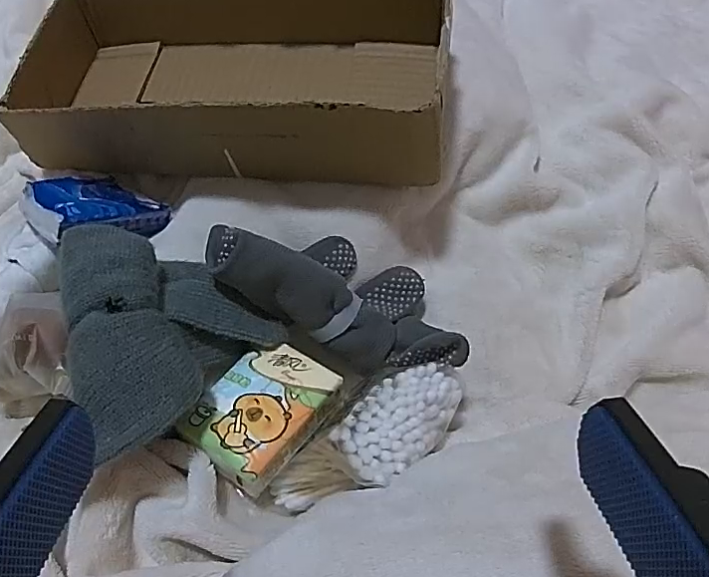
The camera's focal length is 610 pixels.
closer one (pixel (566, 351), pixel (313, 390)):
pixel (313, 390)
closer one (pixel (372, 150), pixel (114, 275)):
pixel (114, 275)
closer one (pixel (436, 238), pixel (289, 349)):
pixel (289, 349)
real distance pixel (566, 351) to pixel (114, 275):
233 mm
estimated depth of pixel (472, 411):
301 mm
point-to-point distance pixel (436, 238)–pixel (289, 349):
117 mm
